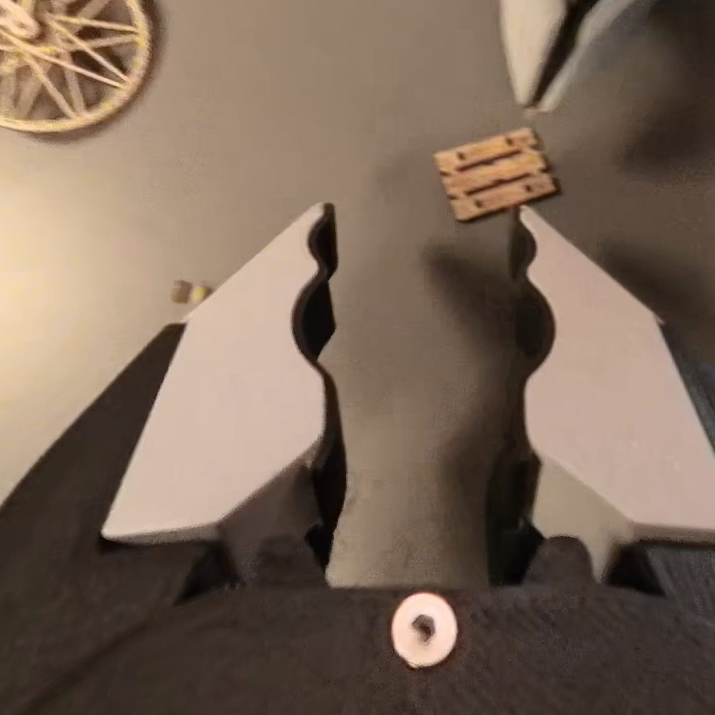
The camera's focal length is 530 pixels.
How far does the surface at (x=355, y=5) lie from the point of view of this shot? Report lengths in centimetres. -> approximately 18.1 cm
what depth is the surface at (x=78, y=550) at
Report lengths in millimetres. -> approximately 70 mm
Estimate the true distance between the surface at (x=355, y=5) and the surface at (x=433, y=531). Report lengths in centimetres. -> approximately 18.3 cm
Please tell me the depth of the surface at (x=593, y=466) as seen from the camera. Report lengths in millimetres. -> approximately 69 mm
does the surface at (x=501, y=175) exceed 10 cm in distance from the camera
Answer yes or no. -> yes
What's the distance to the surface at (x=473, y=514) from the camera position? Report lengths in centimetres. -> approximately 16.9 cm
